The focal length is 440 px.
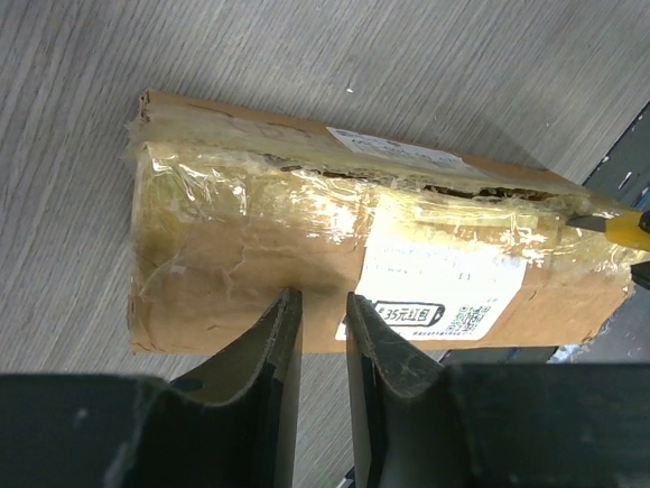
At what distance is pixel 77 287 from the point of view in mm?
202

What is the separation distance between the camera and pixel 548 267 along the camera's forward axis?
184 millimetres

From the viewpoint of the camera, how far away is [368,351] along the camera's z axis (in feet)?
0.296

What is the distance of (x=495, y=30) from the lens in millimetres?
210

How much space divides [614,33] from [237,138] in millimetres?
224

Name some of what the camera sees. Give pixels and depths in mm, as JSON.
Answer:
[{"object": "express box", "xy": [253, 242], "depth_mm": 134}]

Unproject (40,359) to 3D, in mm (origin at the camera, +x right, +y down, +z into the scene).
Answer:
(-137, 56, 213)

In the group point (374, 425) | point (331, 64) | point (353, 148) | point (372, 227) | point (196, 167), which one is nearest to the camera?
point (374, 425)

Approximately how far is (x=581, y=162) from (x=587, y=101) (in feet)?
0.125

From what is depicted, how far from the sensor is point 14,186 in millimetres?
174

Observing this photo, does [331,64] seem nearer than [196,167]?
No

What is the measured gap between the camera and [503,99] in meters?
0.230

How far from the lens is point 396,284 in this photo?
6.33 inches

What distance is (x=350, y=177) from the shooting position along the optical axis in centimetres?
13.8

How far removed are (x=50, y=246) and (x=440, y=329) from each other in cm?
17.0

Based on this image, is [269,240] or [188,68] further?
[188,68]

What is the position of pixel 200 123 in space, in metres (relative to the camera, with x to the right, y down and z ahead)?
(-0.040, -0.038, 0.140)

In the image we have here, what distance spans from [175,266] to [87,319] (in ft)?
0.366
